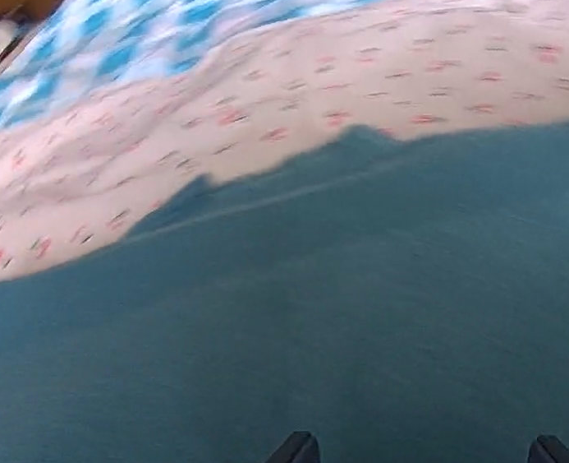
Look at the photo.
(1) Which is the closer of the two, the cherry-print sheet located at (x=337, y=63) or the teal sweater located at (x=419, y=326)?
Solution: The teal sweater
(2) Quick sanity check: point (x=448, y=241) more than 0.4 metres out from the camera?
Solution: No
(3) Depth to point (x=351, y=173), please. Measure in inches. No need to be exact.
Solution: 13 inches
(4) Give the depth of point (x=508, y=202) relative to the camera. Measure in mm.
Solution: 281 millimetres
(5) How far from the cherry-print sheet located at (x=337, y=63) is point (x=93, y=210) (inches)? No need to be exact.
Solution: 8 inches
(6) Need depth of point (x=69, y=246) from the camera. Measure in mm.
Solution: 401 millimetres
